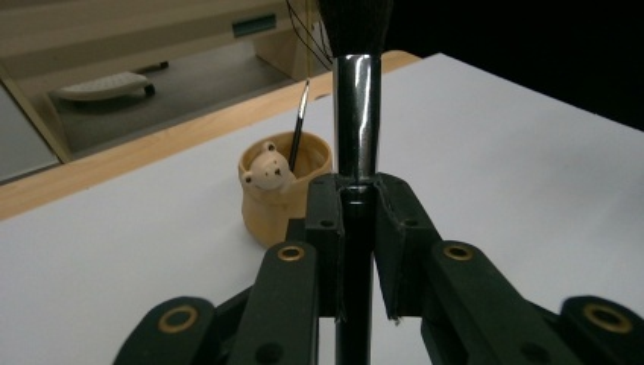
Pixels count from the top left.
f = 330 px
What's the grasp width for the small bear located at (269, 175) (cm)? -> 3.1 centimetres.
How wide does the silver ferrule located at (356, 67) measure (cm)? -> 1.1 centimetres.
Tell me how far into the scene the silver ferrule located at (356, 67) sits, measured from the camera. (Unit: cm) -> 7.9 centimetres.
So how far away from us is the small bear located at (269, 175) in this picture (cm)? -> 22.8 centimetres.
